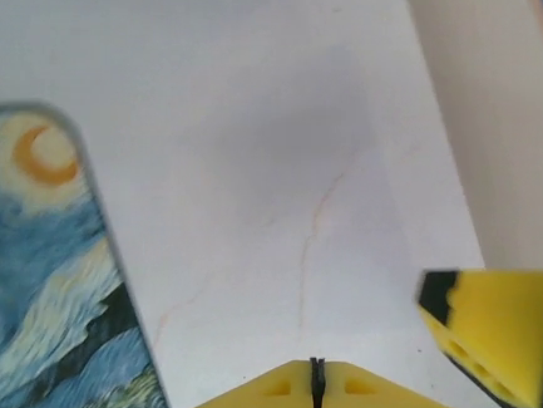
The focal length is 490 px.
<question>How far is the table at (261, 93) from where the picture was taken? Report lengths in centimetres. Tell me briefly.</question>
<answer>Maybe 35.1 centimetres.</answer>
<question>In this picture, how far from the camera is pixel (95, 104)? Report lengths in centimetres. Tell me briefly.</question>
<answer>The camera is 26.1 centimetres from pixel (95, 104).</answer>
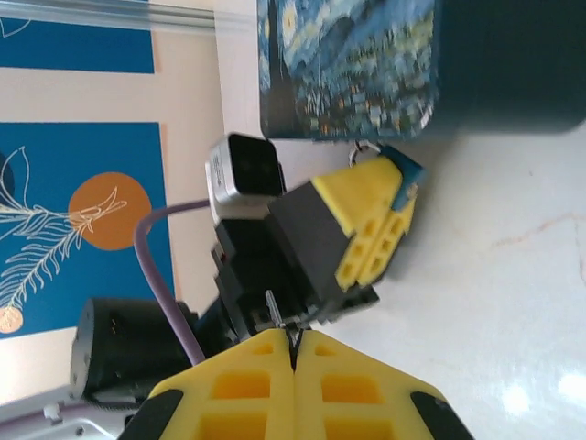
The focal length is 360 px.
<question>How far is the key at (272, 305) from where the picture was taken? Report lengths in centimetres. Tell me briefly.</question>
<answer>Maybe 18.3 centimetres.</answer>
<question>In this picture, how far from the camera is pixel (453, 320)? Report lengths in centimetres. Tell me briefly.</question>
<answer>The camera is 19.7 centimetres from pixel (453, 320).</answer>
